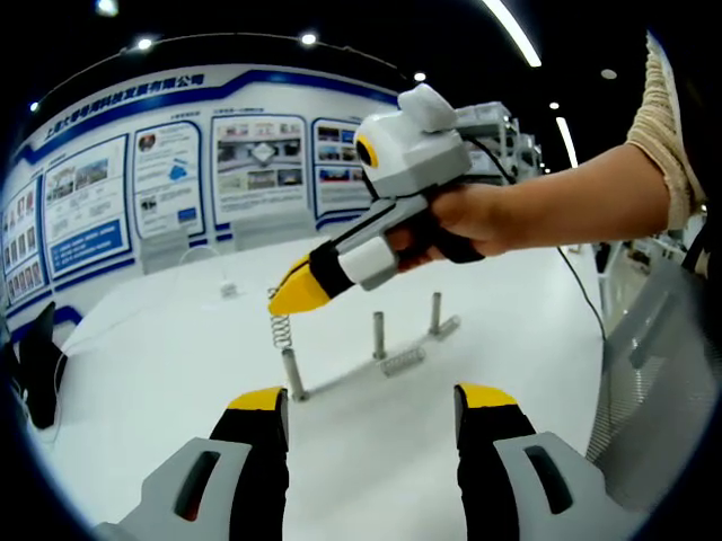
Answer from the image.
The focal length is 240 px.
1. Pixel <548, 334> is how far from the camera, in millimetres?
269
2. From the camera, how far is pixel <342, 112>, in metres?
2.204
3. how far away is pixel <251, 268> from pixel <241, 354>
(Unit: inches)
17.9
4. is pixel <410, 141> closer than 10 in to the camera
yes
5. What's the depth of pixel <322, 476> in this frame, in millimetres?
128
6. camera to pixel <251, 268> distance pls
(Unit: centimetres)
67.0
